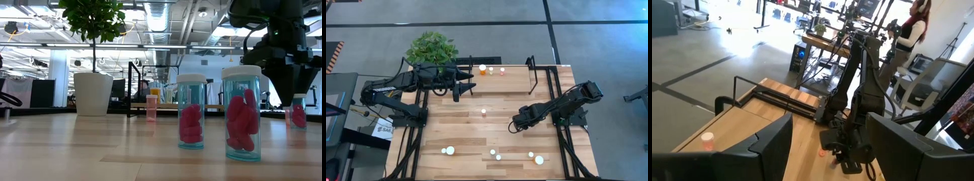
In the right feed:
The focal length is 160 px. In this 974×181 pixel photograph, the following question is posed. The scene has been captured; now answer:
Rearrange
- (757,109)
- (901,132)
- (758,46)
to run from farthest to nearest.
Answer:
(758,46) > (757,109) > (901,132)

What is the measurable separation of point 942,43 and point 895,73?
9.178 feet

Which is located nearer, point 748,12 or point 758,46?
point 758,46

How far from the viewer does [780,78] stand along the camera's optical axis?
2.634 meters

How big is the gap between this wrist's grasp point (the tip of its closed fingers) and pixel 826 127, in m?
0.638

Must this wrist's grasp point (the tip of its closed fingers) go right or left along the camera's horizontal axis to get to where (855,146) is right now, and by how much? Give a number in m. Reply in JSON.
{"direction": "right", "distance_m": 0.080}

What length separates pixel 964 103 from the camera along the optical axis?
2242 mm

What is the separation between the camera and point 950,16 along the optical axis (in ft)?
12.134

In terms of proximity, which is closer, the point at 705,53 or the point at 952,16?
the point at 705,53

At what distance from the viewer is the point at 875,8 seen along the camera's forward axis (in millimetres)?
3176

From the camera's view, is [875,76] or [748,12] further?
[748,12]

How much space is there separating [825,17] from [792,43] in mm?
1559

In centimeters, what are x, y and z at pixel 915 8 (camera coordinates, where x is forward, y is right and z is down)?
(200.6, 125.4, -104.4)

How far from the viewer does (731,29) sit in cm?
384.8

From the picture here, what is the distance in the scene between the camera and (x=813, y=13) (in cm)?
346.4

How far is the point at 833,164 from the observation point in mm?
582

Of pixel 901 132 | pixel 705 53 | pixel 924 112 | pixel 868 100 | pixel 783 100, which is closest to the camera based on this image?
pixel 901 132

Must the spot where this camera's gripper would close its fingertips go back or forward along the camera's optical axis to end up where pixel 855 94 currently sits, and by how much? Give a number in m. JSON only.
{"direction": "forward", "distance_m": 0.297}

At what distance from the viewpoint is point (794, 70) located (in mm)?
2947

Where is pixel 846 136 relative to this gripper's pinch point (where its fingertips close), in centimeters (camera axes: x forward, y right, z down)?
(33.2, 7.6, 10.3)

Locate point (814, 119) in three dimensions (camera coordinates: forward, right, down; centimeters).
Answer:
(72.7, -0.2, 12.4)

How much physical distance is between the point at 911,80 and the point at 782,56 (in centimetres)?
238.5

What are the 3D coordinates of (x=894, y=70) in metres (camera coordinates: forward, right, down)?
(2.174, 1.067, -0.287)

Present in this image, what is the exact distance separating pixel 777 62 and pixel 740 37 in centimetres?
124.2

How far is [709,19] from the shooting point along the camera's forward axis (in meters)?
3.804

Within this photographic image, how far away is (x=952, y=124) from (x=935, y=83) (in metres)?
1.022

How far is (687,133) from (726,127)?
1.243m
